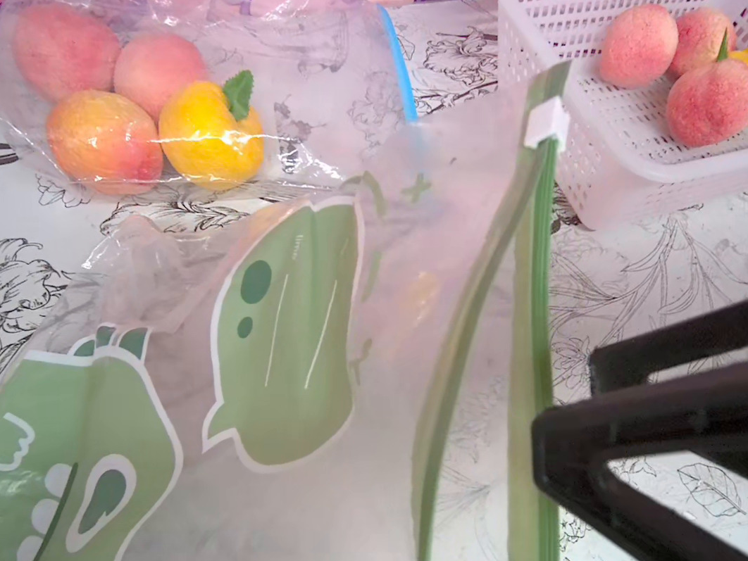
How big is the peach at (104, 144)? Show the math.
Physical span ≈ 6.2 cm
Endpoints: (86, 184), (126, 98)
Span in the image = √((126 - 86)² + (184 - 98)²) = 95 px
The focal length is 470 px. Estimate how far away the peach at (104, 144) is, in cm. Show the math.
Distance = focal length · physical span / span in the image = 470 · 6.2 / 95 = 30.7 cm
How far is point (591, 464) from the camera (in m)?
0.09
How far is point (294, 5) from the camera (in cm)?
51.3
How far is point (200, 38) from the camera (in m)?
0.46
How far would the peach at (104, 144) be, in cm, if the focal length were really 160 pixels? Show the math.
Distance = focal length · physical span / span in the image = 160 · 6.2 / 95 = 10.4 cm
